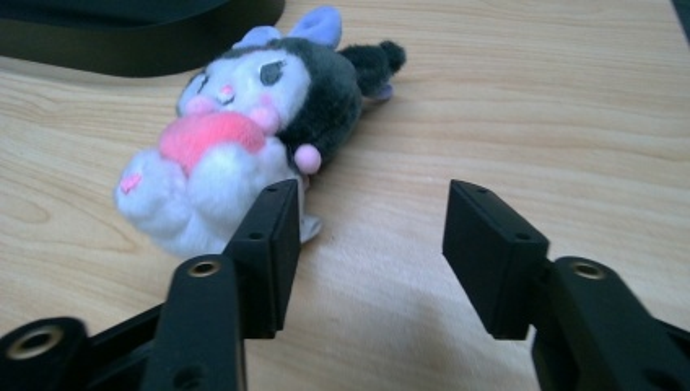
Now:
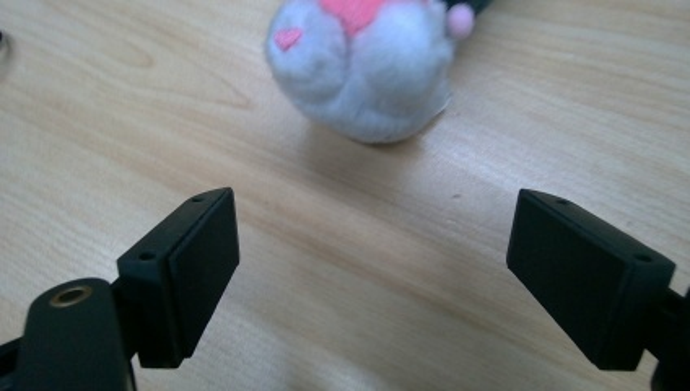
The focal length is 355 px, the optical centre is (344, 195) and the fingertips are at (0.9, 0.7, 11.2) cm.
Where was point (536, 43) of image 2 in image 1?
[399, 171]
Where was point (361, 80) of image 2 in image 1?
[194, 212]
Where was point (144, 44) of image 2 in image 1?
[45, 202]
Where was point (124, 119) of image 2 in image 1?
[0, 275]
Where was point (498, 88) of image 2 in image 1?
[370, 212]
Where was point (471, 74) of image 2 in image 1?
[344, 201]
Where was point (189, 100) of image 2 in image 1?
[76, 249]
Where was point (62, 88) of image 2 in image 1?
out of view
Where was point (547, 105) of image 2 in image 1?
[415, 222]
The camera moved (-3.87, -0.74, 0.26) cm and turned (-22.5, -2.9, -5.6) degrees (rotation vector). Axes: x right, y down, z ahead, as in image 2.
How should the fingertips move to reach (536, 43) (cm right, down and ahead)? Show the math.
In image 1: (399, 171)
Lens distortion: small
Corrected for the turn = (399, 171) rotated by (22.5, 2.9, 5.6) degrees = (435, 26)
Shift in x = 435 - 536 = -101 px
Pixels from centre = 435 - 344 = 91 px
Depth = (focal length · move right - pixels from centre · move ahead) / shift = (355 · (-3.87) - 91 · 0.26) / (-101) = (-1373.85 - 23.66) / (-101) = -1397.51 / (-101) = 13.8 cm
Right of the camera = (x - centre x) · depth / focal length = (536 - 344) · 13.8 / 355 = 7.5 cm
Down from the camera = (y - centre y) · depth / focal length = (43 - 195) · 13.8 / 355 = -5.9 cm
From the fingertips = (right, down, depth) - fingertips = (7.5, -5.9, 13.8) - (0.9, 0.7, 11.2) = (6.6, -6.6, 2.6) cm
Would closing now pinch that exact spot? no
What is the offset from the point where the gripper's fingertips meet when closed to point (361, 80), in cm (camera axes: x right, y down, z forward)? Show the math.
In image 1: (194, 212)
Lens distortion: small
Corrected for the turn = (194, 212) rotated by (22.5, 2.9, 5.6) degrees = (212, 54)
Shift in x = 212 - 361 = -149 px
Pixels from centre = 212 - 344 = -132 px
Depth = (focal length · move right - pixels from centre · move ahead) / shift = (355 · (-3.87) - (-132) · 0.26) / (-149) = (-1373.85 - (-34.32)) / (-149) = -1339.53 / (-149) = 9.0 cm
Right of the camera = (x - centre x) · depth / focal length = (361 - 344) · 9.0 / 355 = 0.4 cm
Down from the camera = (y - centre y) · depth / focal length = (80 - 195) · 9.0 / 355 = -2.9 cm
From the fingertips = (right, down, depth) - fingertips = (0.4, -2.9, 9.0) - (0.9, 0.7, 11.2) = (-0.5, -3.6, -2.2) cm
Would closing now pinch that exact spot? no
